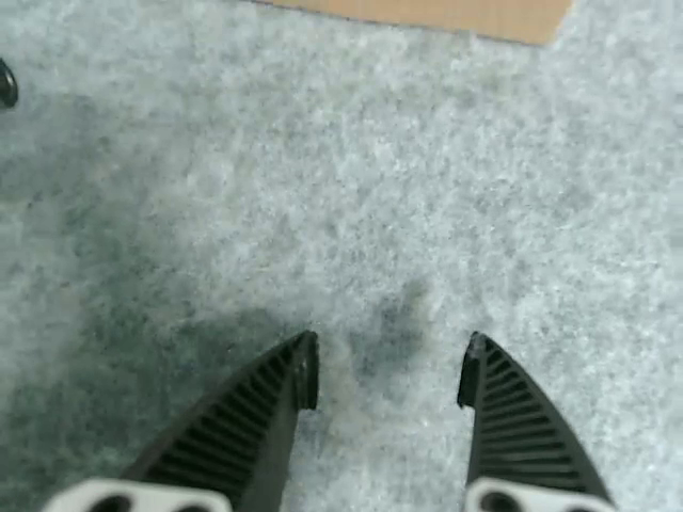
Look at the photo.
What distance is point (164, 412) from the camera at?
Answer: Around 13.7 cm.
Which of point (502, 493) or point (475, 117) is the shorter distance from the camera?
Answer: Point (502, 493).
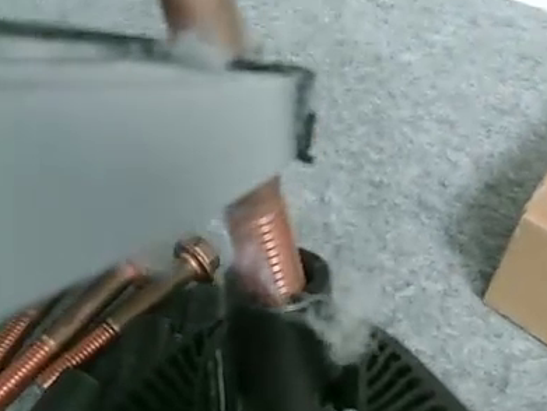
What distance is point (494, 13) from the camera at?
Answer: Around 41.9 cm.
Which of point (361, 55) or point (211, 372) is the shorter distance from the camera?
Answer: Point (211, 372).
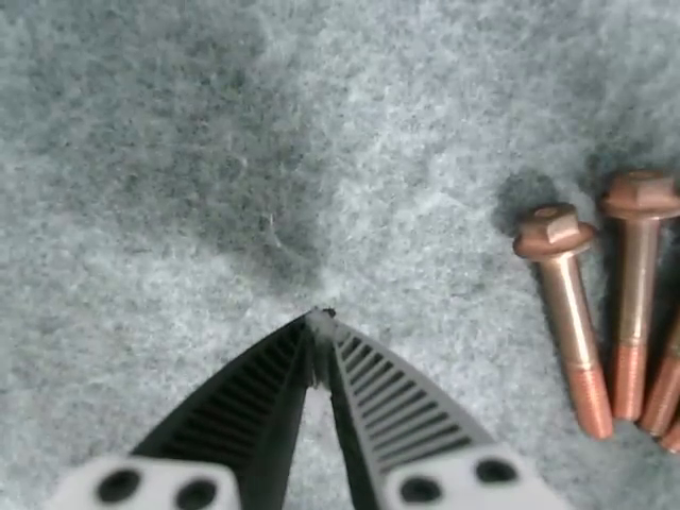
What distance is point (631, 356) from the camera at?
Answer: Around 13.5 cm.
